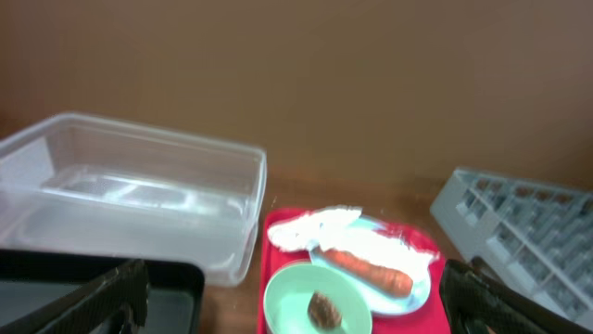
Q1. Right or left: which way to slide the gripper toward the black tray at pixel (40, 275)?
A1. For the black tray at pixel (40, 275), it's left.

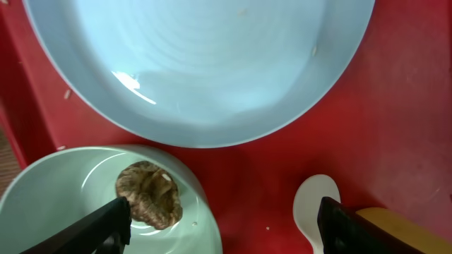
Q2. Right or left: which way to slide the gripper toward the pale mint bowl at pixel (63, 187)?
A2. For the pale mint bowl at pixel (63, 187), it's left.

